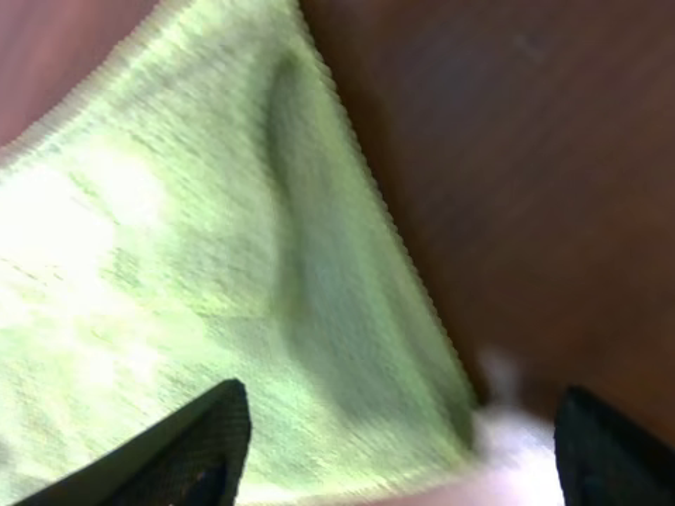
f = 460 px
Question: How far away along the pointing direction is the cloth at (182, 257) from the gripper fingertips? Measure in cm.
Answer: 4.4cm.

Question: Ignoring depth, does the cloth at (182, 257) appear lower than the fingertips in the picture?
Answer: No.

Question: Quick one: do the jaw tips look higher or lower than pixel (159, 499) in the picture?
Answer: Higher.

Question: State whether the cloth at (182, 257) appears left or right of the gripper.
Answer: Left.

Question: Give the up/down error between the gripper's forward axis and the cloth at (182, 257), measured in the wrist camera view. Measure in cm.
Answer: Up: 1.6cm.

